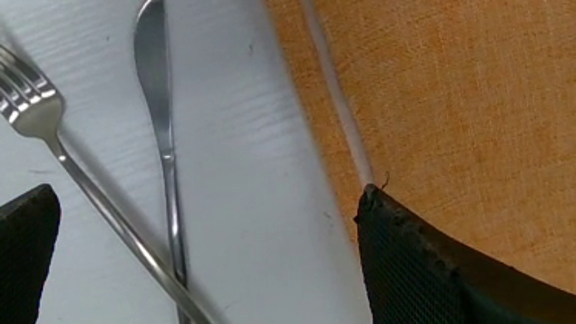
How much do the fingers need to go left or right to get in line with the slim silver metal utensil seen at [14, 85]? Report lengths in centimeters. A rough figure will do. Just about 9 centimeters left.
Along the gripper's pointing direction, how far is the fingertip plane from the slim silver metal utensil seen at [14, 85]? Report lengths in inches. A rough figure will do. Roughly 4 inches ahead of the tips.
